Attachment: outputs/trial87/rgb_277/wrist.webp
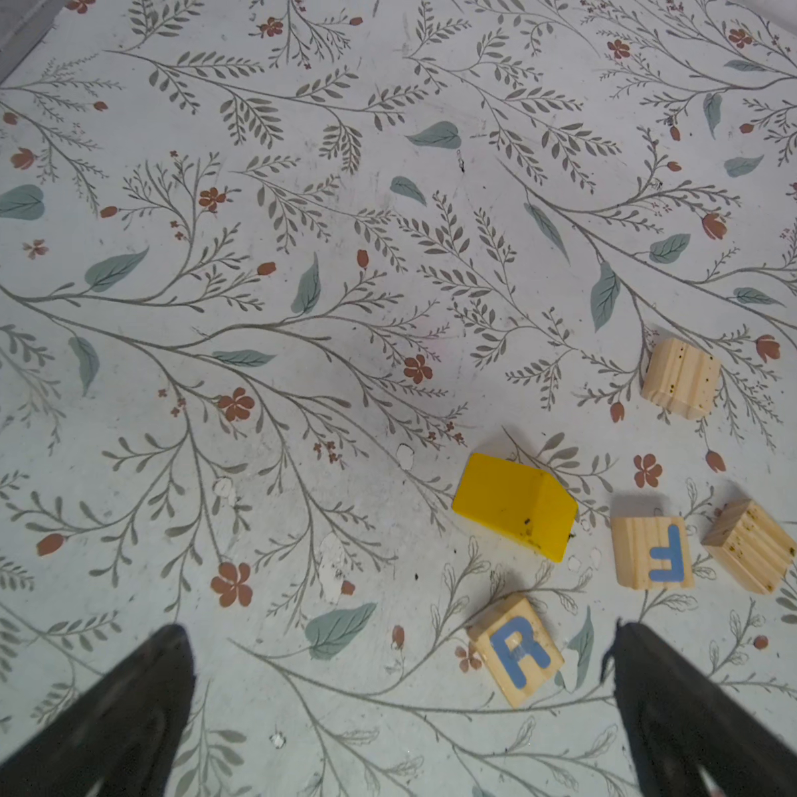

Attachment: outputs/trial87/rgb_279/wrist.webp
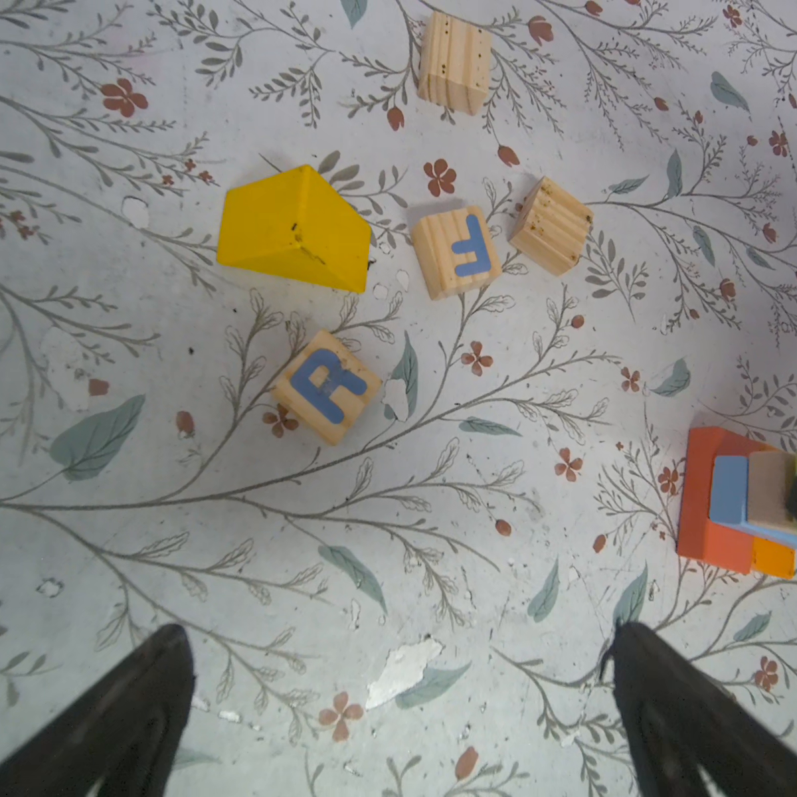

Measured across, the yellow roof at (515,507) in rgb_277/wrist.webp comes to 0.031 m.
